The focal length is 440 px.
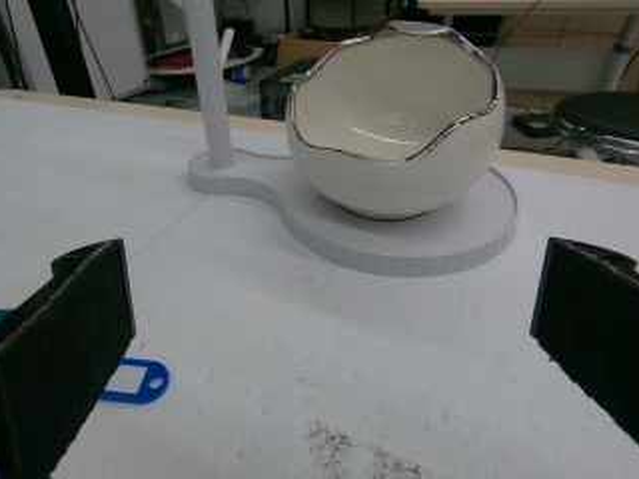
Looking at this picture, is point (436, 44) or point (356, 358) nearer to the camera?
point (356, 358)

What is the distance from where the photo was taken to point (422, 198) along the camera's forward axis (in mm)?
255

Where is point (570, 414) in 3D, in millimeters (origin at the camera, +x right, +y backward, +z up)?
(106, -192, -74)

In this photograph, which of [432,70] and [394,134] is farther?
[394,134]

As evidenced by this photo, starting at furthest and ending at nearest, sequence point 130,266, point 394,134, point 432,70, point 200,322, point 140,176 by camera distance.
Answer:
point 140,176, point 394,134, point 432,70, point 130,266, point 200,322

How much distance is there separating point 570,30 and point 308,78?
1941 millimetres

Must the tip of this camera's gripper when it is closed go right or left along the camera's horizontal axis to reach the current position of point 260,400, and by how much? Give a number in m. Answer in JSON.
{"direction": "left", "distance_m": 0.027}

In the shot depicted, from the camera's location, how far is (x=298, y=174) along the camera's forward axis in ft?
1.119

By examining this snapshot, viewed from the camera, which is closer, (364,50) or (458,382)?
(458,382)

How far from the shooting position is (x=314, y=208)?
30.0 centimetres

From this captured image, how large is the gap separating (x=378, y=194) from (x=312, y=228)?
52 millimetres

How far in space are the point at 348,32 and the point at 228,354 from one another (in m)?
2.795

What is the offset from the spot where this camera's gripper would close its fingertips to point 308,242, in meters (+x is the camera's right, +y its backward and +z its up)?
(-0.007, -0.172, 0.004)

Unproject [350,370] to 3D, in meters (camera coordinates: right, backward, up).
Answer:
(0.014, -0.209, -0.062)

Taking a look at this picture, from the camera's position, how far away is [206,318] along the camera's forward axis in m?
0.235

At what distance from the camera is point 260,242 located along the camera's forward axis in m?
0.292

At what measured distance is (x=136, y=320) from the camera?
0.232 m

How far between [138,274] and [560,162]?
36.3 centimetres

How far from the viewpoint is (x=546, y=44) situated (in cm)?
188.4

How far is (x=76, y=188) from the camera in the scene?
356 mm

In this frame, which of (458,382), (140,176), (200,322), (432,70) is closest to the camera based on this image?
(458,382)

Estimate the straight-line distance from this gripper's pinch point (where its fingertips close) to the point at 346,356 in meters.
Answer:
0.116

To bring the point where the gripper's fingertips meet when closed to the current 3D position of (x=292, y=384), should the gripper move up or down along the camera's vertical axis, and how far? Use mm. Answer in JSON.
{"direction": "down", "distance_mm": 61}

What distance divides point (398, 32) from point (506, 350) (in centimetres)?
20.3

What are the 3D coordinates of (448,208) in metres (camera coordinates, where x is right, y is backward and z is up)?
(0.087, -0.301, 0.021)

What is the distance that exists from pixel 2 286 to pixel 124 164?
0.557 ft

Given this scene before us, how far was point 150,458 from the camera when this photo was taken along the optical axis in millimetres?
171
